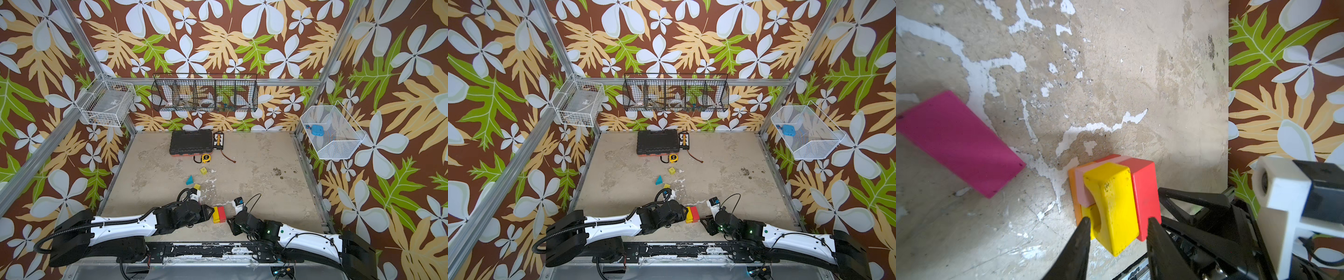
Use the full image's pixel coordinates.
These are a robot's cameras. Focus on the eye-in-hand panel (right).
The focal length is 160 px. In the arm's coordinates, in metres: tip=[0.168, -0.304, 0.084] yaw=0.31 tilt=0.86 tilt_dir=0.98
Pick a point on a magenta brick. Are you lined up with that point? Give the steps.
Magenta brick: pixel (956, 142)
Going straight down, the gripper lands at: (1064, 197)
Gap right in the picture ≈ -0.072 m
Gap up in the picture ≈ 0.048 m
Picture right, in the arm's axes = (cos(yaw), sin(yaw)) = (cos(0.31), sin(0.31)) = (0.952, 0.305)
Picture up, in the arm's axes = (-sin(yaw), cos(yaw)) = (-0.305, 0.952)
Move = gap right × picture right + gap up × picture up = -0.072 × (0.952, 0.305) + 0.048 × (-0.305, 0.952) = (-0.083, 0.024) m
New position = tip + move = (0.168, -0.304) + (-0.083, 0.024) = (0.085, -0.280) m
Distance to move = √((-0.083)² + 0.024²) = 0.086 m
Lined up (within 0.02 m)? 0.086 ≥ 0.02, so no
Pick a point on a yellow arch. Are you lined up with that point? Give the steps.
Yellow arch: pixel (1112, 204)
Going straight down, the gripper lands at: (1064, 197)
Gap right in the picture ≈ 0.010 m
Gap up in the picture ≈ 0.006 m (as if seen from straight overhead; perspective puts the point's pixel below the landing spot)
Picture right, in the arm's axes = (cos(yaw), sin(yaw)) = (cos(0.31), sin(0.31)) = (0.952, 0.305)
Picture up, in the arm's axes = (-sin(yaw), cos(yaw)) = (-0.305, 0.952)
Move = gap right × picture right + gap up × picture up = 0.010 × (0.952, 0.305) + 0.006 × (-0.305, 0.952) = (0.008, 0.009) m
New position = tip + move = (0.168, -0.304) + (0.008, 0.009) = (0.176, -0.295) m
Distance to move = √(0.008² + 0.009²) = 0.012 m
Lined up (within 0.02 m)? 0.012 < 0.02, so yes
